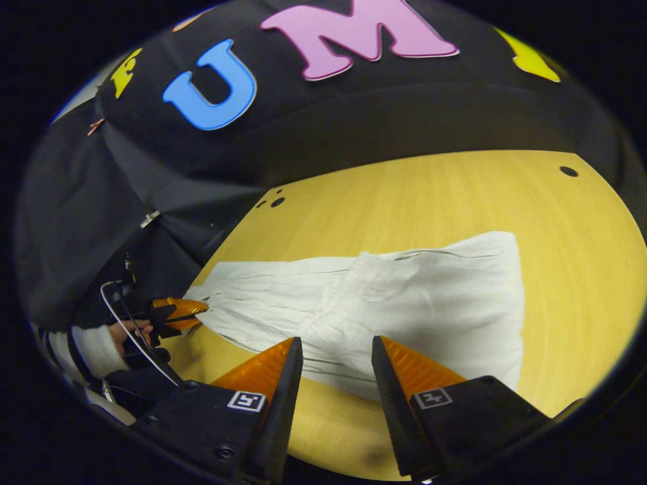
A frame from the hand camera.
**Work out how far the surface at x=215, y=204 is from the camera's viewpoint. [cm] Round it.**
86 cm

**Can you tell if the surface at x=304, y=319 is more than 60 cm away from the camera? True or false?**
false

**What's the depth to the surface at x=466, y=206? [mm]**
339 mm

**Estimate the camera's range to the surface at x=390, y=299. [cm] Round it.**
25 cm

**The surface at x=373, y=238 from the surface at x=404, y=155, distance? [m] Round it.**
0.34 m

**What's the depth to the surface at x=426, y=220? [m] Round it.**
0.36 m

